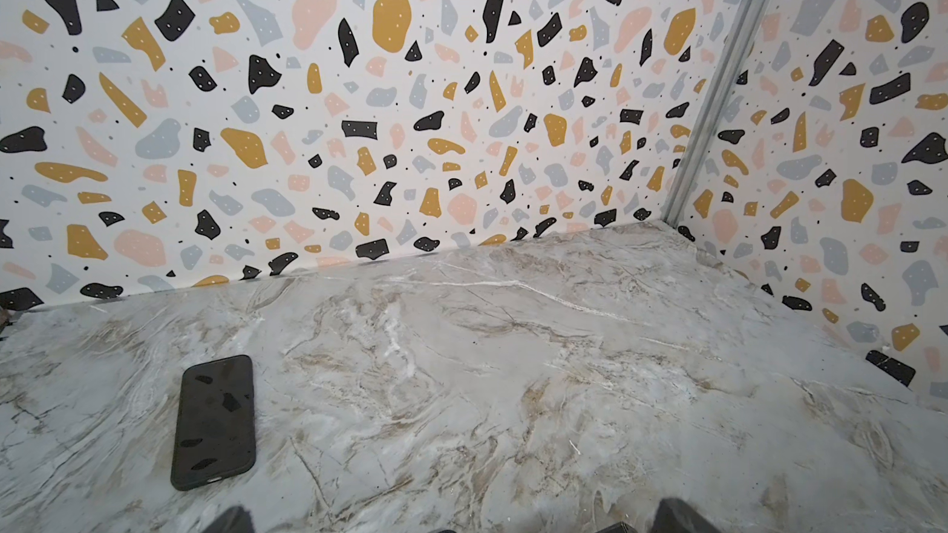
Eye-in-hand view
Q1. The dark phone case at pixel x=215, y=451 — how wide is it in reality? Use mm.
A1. 77

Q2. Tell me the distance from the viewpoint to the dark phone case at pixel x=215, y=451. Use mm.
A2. 408

